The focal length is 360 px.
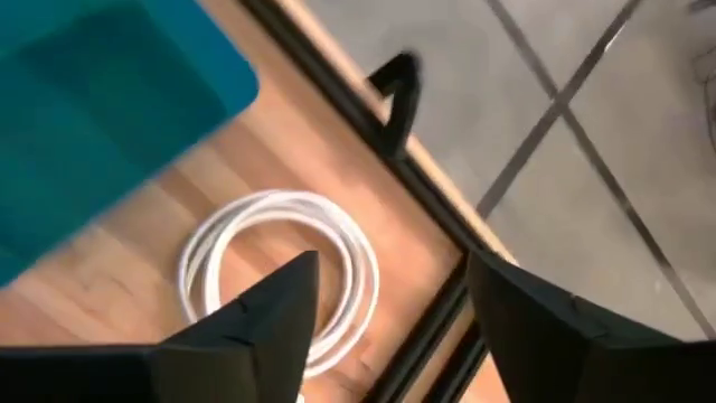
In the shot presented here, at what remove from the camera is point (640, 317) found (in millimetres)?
2036

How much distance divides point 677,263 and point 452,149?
1836 mm

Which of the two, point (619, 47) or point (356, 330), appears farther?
point (619, 47)

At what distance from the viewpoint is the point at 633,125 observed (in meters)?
2.065

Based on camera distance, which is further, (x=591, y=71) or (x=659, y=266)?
(x=659, y=266)

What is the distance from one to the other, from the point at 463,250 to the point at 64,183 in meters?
0.322

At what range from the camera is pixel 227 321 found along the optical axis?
0.064 metres

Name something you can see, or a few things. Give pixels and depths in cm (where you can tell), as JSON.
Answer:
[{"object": "white cable coil", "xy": [269, 202]}, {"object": "black frame rail", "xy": [425, 191], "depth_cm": 33.5}]

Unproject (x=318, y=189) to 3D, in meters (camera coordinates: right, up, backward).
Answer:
(-0.038, 0.010, -0.303)

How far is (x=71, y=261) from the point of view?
230mm

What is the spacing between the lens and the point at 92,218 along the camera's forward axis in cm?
23.3

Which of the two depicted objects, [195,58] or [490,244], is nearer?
[195,58]

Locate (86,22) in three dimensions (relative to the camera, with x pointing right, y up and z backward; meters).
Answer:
(-0.184, 0.118, -0.237)

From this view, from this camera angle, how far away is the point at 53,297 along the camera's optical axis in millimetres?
225

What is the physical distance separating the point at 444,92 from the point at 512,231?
68.1 centimetres

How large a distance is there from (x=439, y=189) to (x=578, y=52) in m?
2.008

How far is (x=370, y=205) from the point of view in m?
0.324

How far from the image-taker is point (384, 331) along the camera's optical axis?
0.325m
